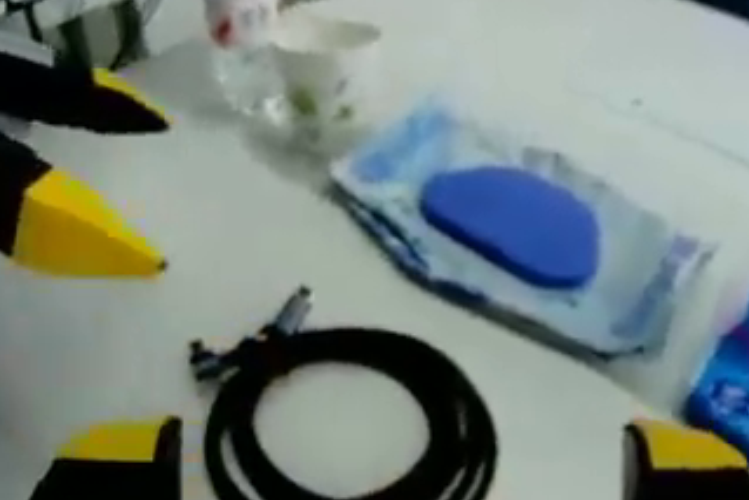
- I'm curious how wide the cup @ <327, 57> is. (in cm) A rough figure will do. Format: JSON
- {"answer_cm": 6}
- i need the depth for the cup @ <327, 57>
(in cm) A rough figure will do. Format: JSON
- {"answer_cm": 29}
